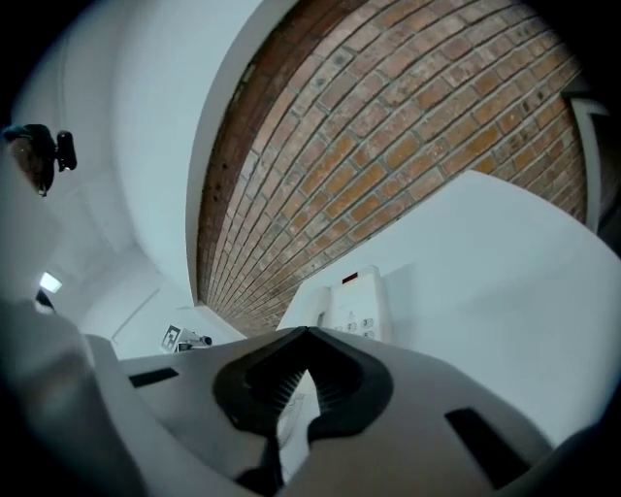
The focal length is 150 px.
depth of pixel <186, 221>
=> I'd estimate 24.0 in.
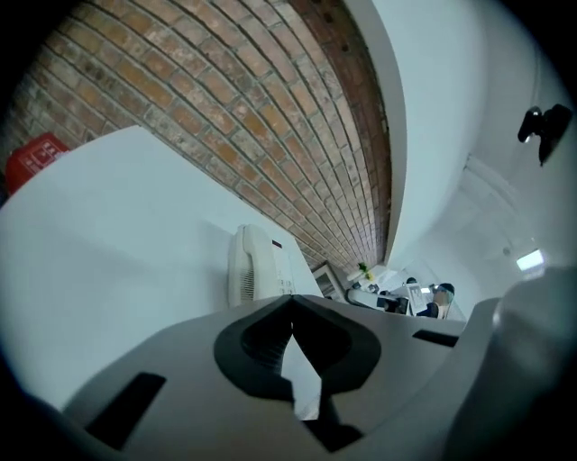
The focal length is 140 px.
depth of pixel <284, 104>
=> I'd estimate 12.2 in.
